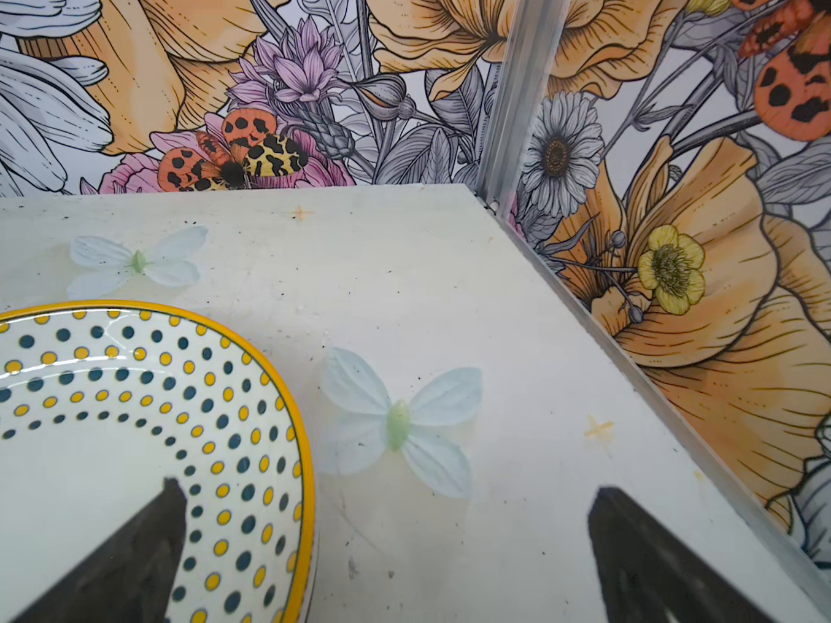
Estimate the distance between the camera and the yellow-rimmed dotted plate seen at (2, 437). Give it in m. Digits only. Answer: 0.187
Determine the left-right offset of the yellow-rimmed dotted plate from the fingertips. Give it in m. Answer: left 0.177
